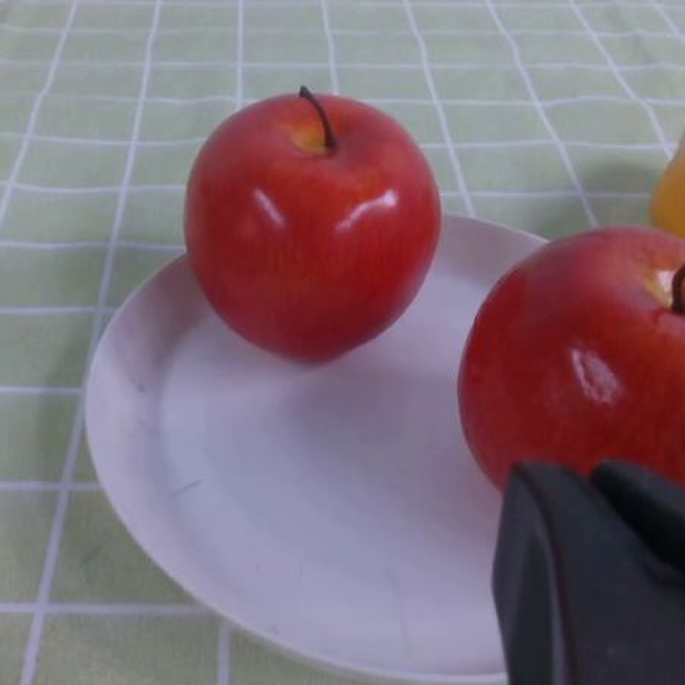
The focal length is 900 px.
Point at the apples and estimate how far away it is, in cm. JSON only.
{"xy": [311, 221], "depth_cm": 25.4}
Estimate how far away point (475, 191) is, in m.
0.388
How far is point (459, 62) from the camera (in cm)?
47.9
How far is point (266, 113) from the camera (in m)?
0.277
